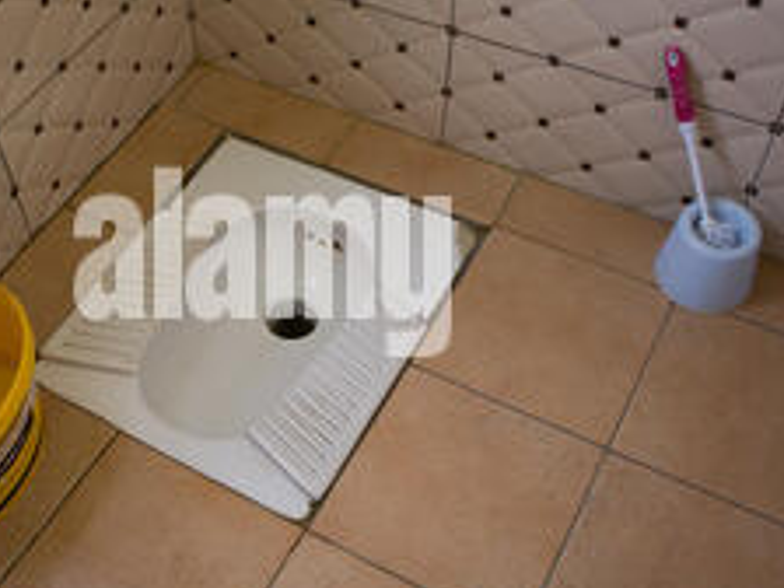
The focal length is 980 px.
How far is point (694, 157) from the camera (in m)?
1.492
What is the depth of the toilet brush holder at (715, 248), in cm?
156.8
